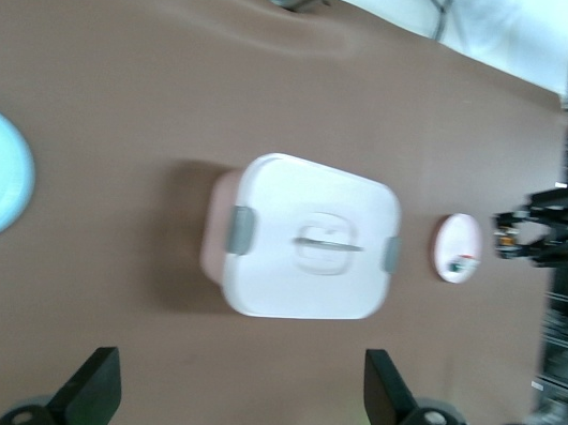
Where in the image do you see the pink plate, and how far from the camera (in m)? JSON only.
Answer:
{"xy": [457, 248], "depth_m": 1.118}

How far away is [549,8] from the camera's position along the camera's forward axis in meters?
1.315

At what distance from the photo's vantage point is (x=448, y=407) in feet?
3.882

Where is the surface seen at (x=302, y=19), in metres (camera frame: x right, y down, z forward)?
(0.035, -0.363, 0.783)

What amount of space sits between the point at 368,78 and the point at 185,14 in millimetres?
413

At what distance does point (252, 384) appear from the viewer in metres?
0.786

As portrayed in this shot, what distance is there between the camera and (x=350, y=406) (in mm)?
948

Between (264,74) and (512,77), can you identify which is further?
(512,77)

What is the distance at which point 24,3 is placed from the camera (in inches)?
20.75

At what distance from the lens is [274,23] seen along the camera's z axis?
0.749 metres

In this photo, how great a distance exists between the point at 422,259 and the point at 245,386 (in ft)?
1.790

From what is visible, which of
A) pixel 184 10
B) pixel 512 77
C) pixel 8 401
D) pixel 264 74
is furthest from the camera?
pixel 512 77

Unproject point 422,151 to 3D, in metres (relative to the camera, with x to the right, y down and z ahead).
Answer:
(0.335, -0.148, 1.018)

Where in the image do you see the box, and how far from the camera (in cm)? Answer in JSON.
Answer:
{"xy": [311, 236], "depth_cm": 63.9}

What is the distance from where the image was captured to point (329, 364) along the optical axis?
0.899m

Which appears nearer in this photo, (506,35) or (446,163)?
(446,163)

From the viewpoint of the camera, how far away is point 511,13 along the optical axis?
1.197m

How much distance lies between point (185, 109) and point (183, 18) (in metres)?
0.142

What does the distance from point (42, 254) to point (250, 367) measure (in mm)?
421
